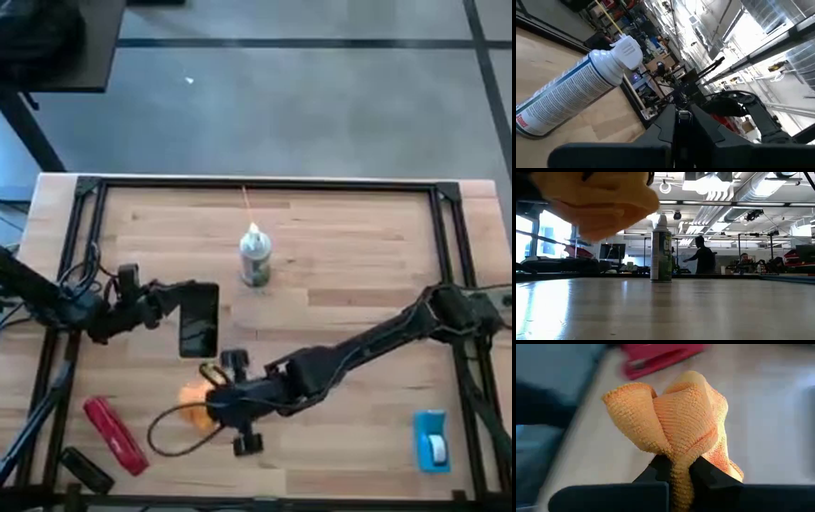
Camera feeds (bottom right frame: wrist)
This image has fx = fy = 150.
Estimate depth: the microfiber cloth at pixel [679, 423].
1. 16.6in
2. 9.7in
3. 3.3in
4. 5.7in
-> 3
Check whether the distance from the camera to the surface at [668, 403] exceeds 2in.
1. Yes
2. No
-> 1
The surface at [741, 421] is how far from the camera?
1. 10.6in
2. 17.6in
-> 1
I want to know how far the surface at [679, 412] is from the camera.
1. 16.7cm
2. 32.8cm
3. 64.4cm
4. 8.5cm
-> 4
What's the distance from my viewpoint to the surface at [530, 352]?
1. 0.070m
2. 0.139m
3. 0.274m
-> 3
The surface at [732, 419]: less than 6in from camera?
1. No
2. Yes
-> 1
